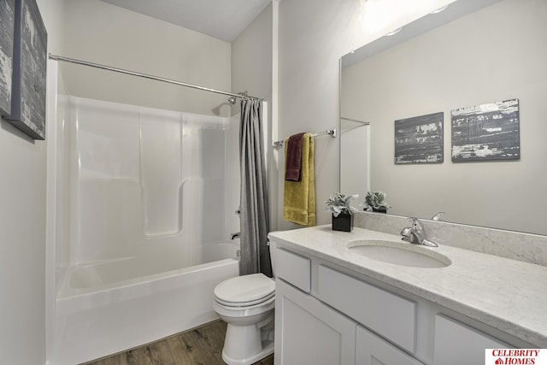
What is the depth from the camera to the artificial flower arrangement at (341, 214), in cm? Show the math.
Edge pixels: (341, 193), (341, 231)
True span across the line of sight ~ 21.6 cm
Apparent span = 231 - 193 = 38 px
Focal length ~ 230 px
Depth = focal length * true span / apparent span = 230 * 21.6 / 38 = 130.7 cm
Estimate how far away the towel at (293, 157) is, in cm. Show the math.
Edge pixels: (296, 133), (292, 181)
True span across the line of sight ~ 35.9 cm
Apparent span = sqrt((296 - 292)**2 + (181 - 133)**2) = 48 px
Depth = focal length * true span / apparent span = 230 * 35.9 / 48 = 172.0 cm
